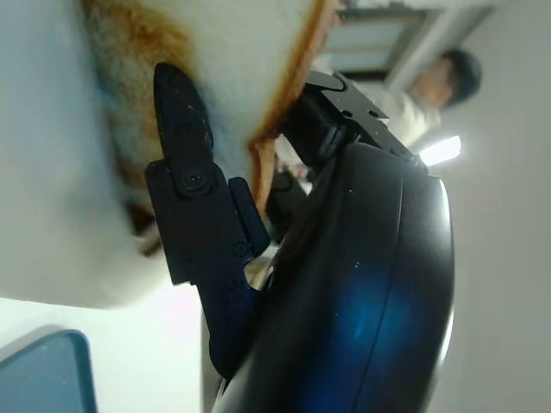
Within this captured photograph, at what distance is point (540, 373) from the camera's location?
187.1cm

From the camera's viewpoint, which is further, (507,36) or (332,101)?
(507,36)

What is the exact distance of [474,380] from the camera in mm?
2233

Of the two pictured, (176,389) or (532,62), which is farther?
(532,62)

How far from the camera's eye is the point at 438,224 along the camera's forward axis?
67 millimetres

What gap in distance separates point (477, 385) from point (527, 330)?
65.7cm

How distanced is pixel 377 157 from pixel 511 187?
2769mm

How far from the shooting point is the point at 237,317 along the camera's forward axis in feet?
0.220

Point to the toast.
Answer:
(245,64)

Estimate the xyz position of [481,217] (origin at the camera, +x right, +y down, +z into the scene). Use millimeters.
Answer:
(1769, 93, 2290)

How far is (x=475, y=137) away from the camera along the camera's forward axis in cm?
237.1

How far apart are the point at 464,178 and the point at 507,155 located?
13.96 inches

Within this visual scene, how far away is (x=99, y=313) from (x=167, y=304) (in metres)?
0.144

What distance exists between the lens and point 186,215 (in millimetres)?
74

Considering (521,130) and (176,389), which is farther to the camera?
(521,130)

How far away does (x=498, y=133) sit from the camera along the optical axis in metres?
2.213

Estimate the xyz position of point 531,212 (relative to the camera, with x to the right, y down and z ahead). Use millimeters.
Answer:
(1935, 42, 1994)

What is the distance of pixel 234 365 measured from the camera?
64 mm
